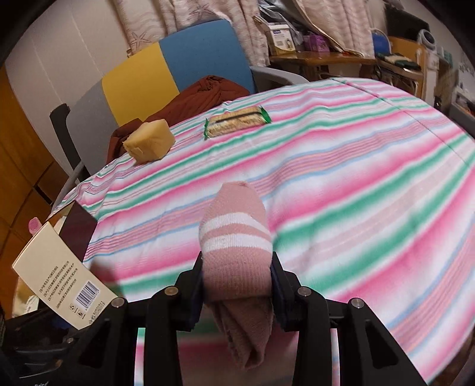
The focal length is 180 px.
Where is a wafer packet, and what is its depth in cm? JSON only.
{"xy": [249, 117], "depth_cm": 26.5}
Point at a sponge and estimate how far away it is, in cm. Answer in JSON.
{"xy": [149, 144], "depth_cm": 26.6}
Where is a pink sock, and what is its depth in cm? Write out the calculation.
Pixel: (234, 236)
Opposite edges: (203, 279), (270, 272)
Size in the image = √((270 − 203)² + (279 − 272)²) = 67 px
Real size ≈ 3.5 cm
Depth = focal length × real size ÷ size in the image = 180 × 3.5 ÷ 67 = 9.4 cm
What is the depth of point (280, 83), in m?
0.528
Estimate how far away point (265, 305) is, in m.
0.086
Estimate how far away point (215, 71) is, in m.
0.700
